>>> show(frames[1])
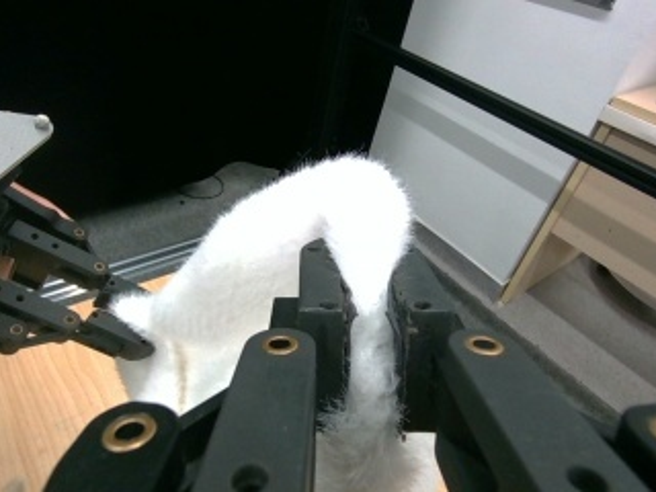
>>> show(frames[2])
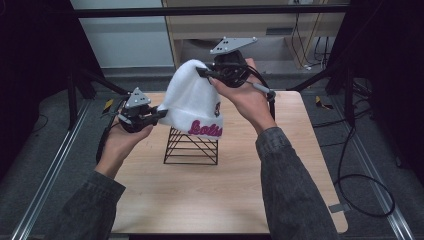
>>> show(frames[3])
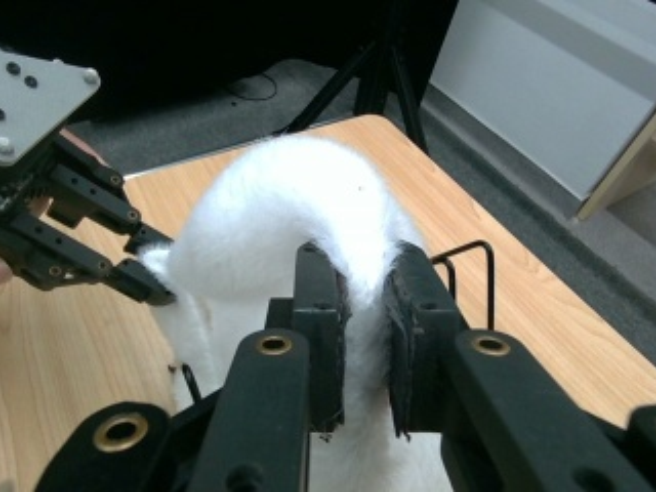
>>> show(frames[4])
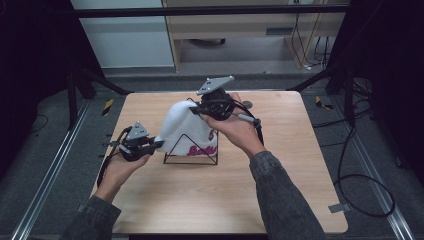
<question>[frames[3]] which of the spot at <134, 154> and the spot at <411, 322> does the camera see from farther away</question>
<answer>spot at <134, 154></answer>
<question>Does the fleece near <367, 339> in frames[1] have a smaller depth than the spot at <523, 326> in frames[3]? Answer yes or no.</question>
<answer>yes</answer>
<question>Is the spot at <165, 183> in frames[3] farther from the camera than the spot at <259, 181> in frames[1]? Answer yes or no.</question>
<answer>no</answer>
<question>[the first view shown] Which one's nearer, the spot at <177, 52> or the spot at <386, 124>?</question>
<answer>spot at <177, 52></answer>
